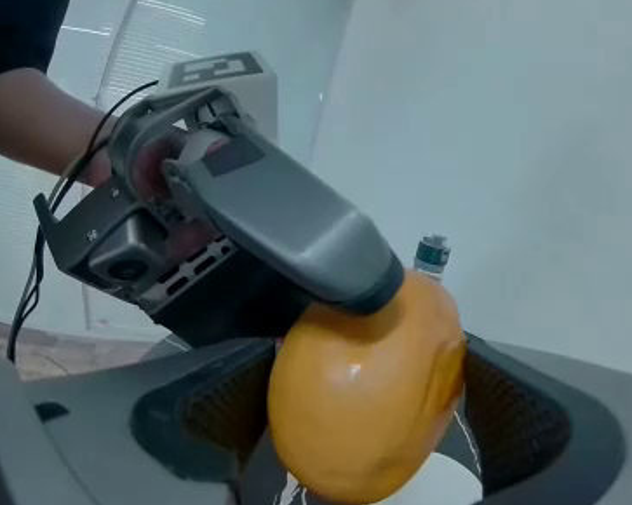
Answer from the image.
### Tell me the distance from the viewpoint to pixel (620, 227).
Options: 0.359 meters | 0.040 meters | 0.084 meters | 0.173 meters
0.359 meters

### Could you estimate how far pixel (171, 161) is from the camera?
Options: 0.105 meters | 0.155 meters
0.105 meters

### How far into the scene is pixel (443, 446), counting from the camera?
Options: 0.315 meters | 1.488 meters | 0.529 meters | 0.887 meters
0.315 meters

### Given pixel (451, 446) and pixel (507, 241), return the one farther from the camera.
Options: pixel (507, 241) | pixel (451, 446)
pixel (507, 241)

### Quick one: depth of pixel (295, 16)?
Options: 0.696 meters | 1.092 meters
1.092 meters

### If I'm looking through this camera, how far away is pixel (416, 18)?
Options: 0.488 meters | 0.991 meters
0.991 meters

